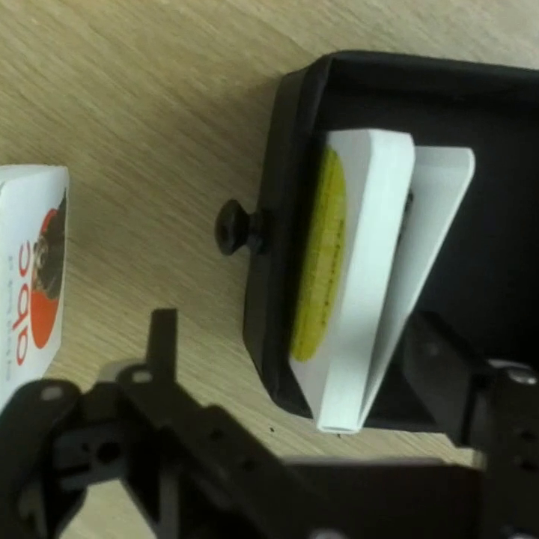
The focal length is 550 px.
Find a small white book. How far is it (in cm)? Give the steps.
Position in the image: (377, 225)
Opposite edges: (338, 431), (404, 133)
Size in the image = sqrt((404 - 338)^2 + (431 - 133)^2) = 305 px
True size ≈ 9.7 cm
Depth = focal length * true size / size in the image = 550 * 9.7 / 305 = 17.5 cm
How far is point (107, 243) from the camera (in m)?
0.266
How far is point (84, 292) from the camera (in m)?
0.272
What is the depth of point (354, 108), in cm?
25.1
